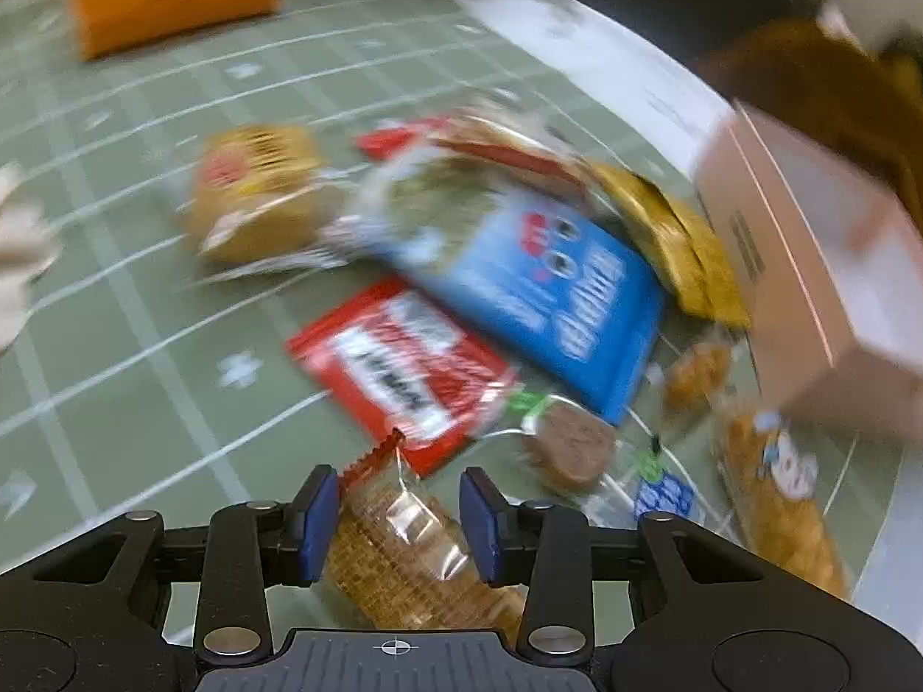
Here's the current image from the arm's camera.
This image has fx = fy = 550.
**Question:** Is the small red packet at (406, 368) small enough across to fit a 36 mm opening?
**Answer:** no

**Question:** How far away from the viewer does the small red packet at (406, 368) sit, in millimetres?
**Answer:** The depth at the small red packet at (406, 368) is 209 mm.

**Question:** Distance of the pink cardboard box at (856, 335) from the lens, in millimetres?
**Answer:** In camera coordinates, the pink cardboard box at (856, 335) has a depth of 180 mm.

**Question:** Length of the straight line joining the pink cardboard box at (856, 335) and the small red packet at (406, 368), in millimetres?
**Answer:** The segment joining the pink cardboard box at (856, 335) and the small red packet at (406, 368) has a length of 202 mm.

